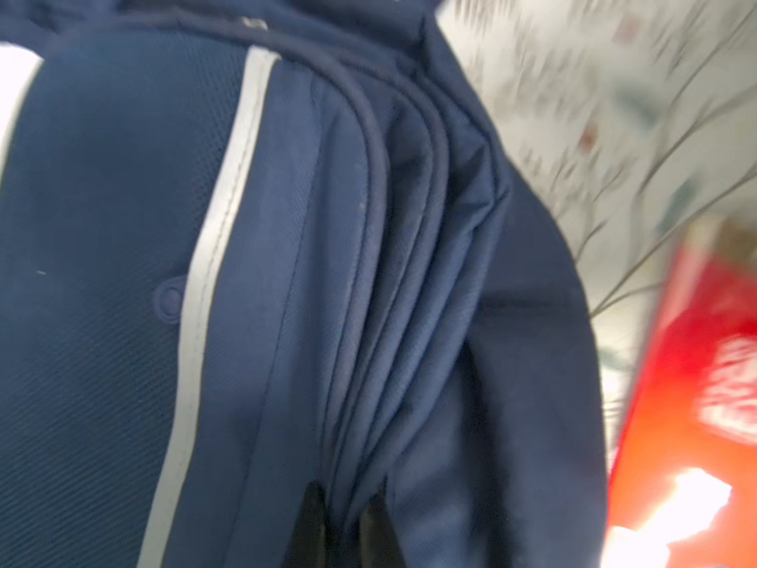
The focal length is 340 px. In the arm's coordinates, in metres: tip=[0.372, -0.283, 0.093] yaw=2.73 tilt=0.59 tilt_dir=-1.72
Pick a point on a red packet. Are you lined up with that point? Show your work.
Red packet: pixel (716, 534)
Where the gripper would land: (336, 502)
Gap right in the picture ≈ 0.142 m
Gap up in the picture ≈ -0.032 m
Picture right, in the arm's axes = (cos(yaw), sin(yaw)) = (cos(2.73), sin(2.73)) = (-0.916, 0.400)
Picture up, in the arm's axes = (-sin(yaw), cos(yaw)) = (-0.400, -0.916)
Move = gap right * picture right + gap up * picture up = 0.142 * (-0.916, 0.400) + (-0.032) * (-0.400, -0.916) = (-0.117, 0.086) m
Target = tip + move = (0.372, -0.283) + (-0.117, 0.086) = (0.255, -0.197) m
Distance to move = sqrt((-0.117)^2 + 0.086^2) = 0.145 m
Lined up (within 0.02 m)? 0.145 >= 0.02, so no
